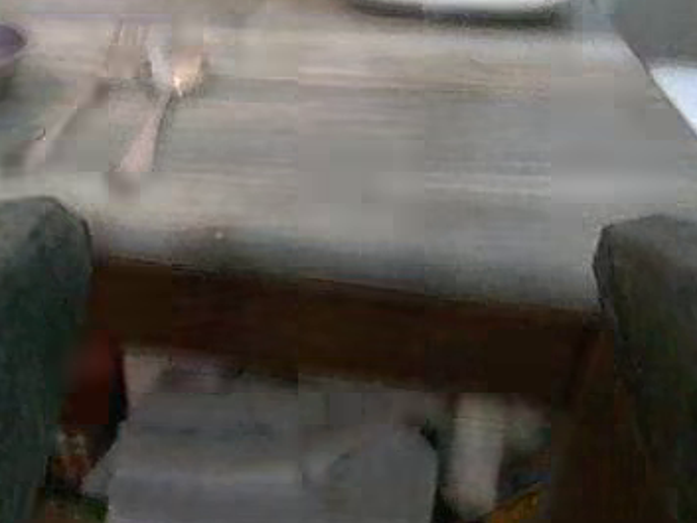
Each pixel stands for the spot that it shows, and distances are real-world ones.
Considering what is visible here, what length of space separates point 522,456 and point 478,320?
0.617 m

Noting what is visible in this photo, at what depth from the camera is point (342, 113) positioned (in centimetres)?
44.0

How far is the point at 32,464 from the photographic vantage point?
0.269ft

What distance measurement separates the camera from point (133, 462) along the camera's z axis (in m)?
0.831

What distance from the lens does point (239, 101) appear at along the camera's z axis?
448 millimetres

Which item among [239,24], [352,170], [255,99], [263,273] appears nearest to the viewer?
[263,273]

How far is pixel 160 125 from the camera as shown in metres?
0.410

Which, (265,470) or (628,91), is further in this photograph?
(265,470)

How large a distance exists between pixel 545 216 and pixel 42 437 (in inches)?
11.20

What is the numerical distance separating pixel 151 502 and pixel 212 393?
0.154 meters

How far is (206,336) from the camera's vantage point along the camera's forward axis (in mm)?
351

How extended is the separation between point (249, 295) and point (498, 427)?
0.611 m

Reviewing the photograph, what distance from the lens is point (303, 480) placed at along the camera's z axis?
82.4 cm

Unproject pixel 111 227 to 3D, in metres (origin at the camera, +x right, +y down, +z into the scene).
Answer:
(-0.097, -0.014, 0.322)

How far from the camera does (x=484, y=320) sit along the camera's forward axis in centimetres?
32.2

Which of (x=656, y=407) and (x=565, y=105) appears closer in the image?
(x=656, y=407)

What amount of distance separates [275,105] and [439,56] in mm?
161

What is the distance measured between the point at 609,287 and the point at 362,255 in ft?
0.693

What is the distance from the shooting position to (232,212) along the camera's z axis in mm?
330

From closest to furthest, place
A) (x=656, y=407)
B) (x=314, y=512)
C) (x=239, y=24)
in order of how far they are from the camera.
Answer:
(x=656, y=407) → (x=239, y=24) → (x=314, y=512)

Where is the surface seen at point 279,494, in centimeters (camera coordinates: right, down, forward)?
(-7.1, 23.4, 81.4)

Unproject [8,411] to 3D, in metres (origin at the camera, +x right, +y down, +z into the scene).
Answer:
(-0.032, 0.014, 0.074)

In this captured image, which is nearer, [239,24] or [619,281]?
[619,281]
